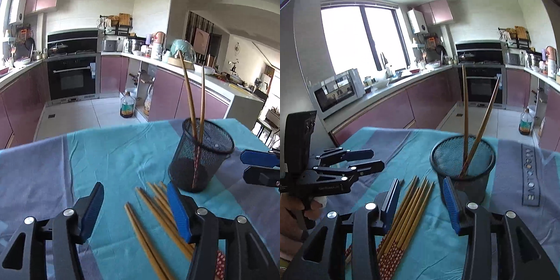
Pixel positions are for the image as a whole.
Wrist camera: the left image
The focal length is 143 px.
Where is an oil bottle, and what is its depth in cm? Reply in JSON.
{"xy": [127, 107], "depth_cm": 177.6}
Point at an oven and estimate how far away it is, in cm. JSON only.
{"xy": [73, 80], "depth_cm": 189.8}
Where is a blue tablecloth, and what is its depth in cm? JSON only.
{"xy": [41, 174], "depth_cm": 21.1}
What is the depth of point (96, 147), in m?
0.281
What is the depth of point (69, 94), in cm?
202.2
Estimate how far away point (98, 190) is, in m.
0.103
